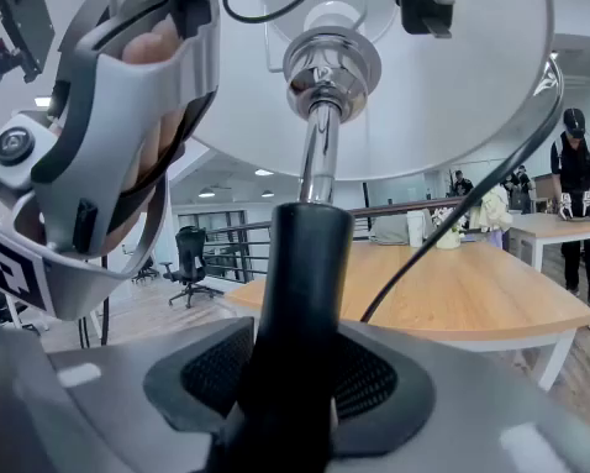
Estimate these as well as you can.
Query: Range to pixel (214, 293)?
A) 98.6 in
B) 68.6 in
Result: A
Query: What's the camera's distance to pixel (431, 278)?
A) 43.1 in
B) 20.5 in
Result: B
Query: Need depth of pixel (188, 313) from the camera.
A) 164.5 in
B) 330.3 in
C) 82.0 in
Result: C
Query: What depth would a depth sensor at the camera report for pixel (427, 271)?
A) 15.7 in
B) 22.9 in
C) 10.7 in
D) 33.4 in
Result: B
Query: how far is pixel (427, 271) from pixel (398, 225) in real life
A) 11.2 in
B) 33.2 in
C) 6.5 in
D) 19.3 in
Result: D
Query: checking depth order, pixel (398, 225) or pixel (459, 280) nearer the camera?
A) pixel (398, 225)
B) pixel (459, 280)
Result: B
Query: What's the depth of pixel (427, 282) in this frame?
A) 19.9 in
B) 12.1 in
Result: A
